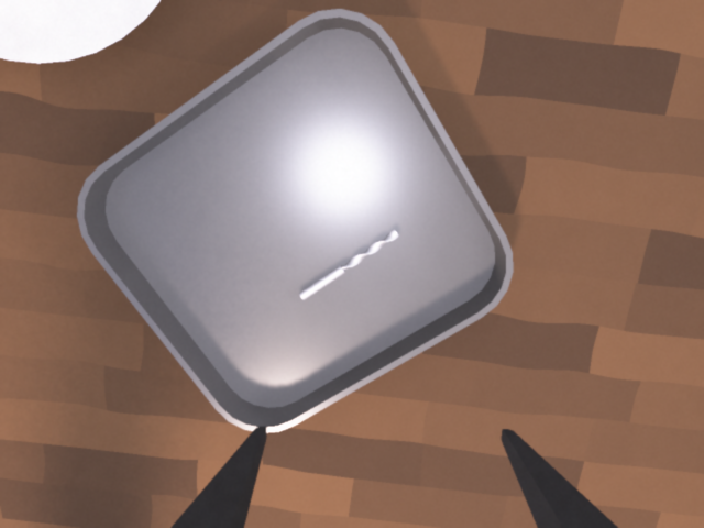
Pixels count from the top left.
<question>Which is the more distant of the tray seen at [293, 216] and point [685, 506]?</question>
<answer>point [685, 506]</answer>
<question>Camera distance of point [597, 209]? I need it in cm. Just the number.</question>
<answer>33.3</answer>
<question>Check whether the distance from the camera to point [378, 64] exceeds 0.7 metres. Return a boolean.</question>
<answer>false</answer>
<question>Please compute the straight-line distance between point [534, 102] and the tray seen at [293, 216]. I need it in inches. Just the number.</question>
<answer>7.1</answer>
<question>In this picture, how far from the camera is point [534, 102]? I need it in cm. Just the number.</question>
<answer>31.6</answer>
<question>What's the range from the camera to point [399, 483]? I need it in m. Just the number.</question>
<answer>0.390</answer>
